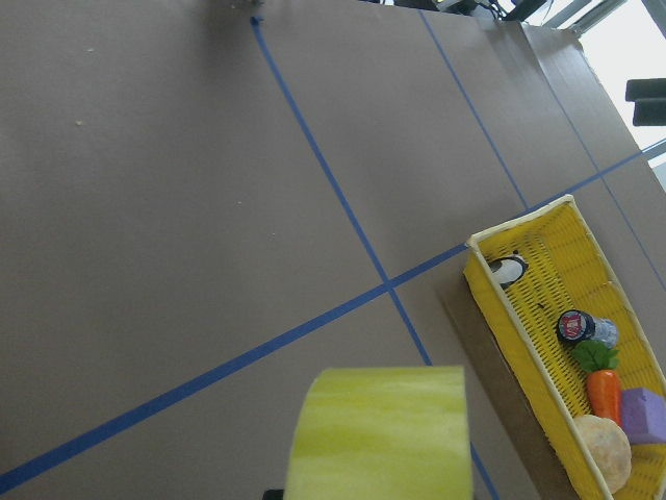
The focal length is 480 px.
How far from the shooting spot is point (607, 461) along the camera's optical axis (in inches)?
23.12

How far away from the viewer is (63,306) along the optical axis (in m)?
0.339

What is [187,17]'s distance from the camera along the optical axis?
509 millimetres

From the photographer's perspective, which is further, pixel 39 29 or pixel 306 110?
pixel 306 110

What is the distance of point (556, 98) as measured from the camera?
1071 mm

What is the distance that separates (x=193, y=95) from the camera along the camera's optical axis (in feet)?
1.560

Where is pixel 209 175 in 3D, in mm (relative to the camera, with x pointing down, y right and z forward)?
(-72, -116, 453)

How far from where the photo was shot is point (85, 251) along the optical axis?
362 millimetres

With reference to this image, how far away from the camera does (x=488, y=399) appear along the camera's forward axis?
0.570 metres

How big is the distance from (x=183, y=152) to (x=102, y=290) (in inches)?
5.95

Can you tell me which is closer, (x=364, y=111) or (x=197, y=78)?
(x=197, y=78)

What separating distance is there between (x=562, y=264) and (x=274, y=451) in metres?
0.572

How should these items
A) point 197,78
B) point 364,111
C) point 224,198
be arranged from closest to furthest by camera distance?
point 224,198 < point 197,78 < point 364,111

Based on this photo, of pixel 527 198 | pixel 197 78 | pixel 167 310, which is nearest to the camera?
pixel 167 310

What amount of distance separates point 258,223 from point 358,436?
0.341m

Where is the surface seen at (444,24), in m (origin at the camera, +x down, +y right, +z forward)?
(-0.411, 0.202, 0.873)

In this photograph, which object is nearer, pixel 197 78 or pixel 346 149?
pixel 197 78

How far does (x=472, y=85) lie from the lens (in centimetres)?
85.1

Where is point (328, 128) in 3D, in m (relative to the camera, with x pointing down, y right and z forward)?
(-0.148, -0.006, 0.579)

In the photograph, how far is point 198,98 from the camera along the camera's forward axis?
0.477 metres

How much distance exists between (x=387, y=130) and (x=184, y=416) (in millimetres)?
445

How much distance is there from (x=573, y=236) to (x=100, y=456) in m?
0.700

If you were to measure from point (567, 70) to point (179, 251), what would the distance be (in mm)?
1149
